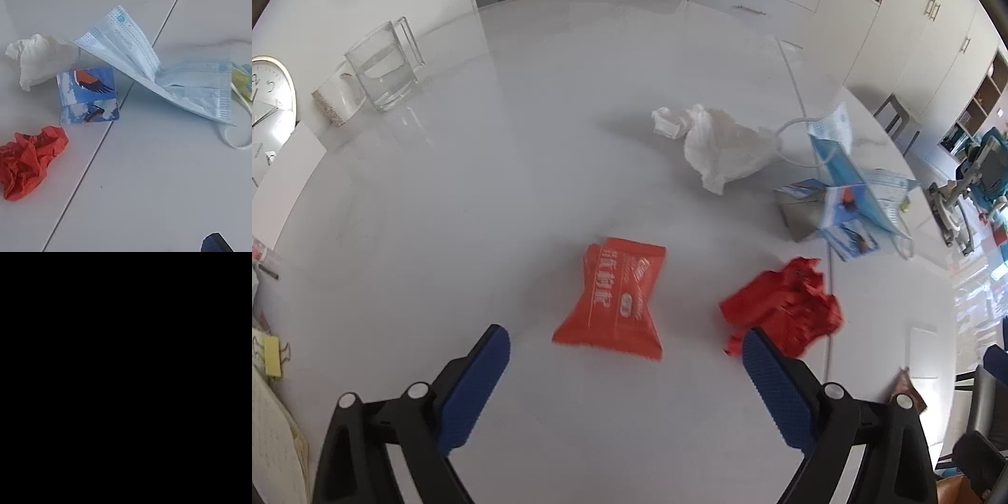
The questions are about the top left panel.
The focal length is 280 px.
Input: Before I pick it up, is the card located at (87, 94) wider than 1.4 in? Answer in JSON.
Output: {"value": true}
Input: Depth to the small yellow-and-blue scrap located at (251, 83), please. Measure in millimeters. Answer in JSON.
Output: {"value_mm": 239}
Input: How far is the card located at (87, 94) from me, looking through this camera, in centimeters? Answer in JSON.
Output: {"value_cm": 24.0}
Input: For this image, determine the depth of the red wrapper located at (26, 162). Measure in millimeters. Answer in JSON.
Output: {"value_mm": 217}
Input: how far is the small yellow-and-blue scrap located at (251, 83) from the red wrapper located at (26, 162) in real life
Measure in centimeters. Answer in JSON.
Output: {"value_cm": 23.1}
